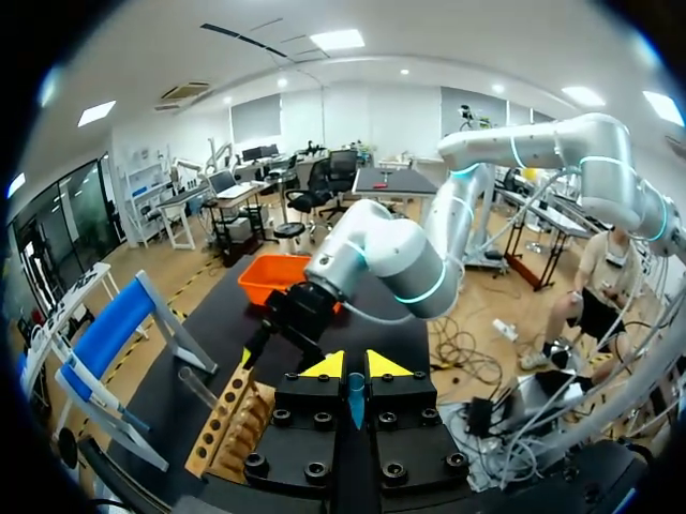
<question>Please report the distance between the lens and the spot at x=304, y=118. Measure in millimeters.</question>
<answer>about 4450 millimeters</answer>
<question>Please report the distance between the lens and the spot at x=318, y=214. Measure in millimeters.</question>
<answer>about 3241 millimeters</answer>
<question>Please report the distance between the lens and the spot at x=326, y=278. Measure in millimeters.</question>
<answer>about 354 millimeters</answer>
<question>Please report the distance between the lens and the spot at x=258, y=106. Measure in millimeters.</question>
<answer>about 4308 millimeters</answer>
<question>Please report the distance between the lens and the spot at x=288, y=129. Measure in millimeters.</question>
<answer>about 4626 millimeters</answer>
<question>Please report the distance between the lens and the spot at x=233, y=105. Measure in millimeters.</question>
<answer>about 4119 millimeters</answer>
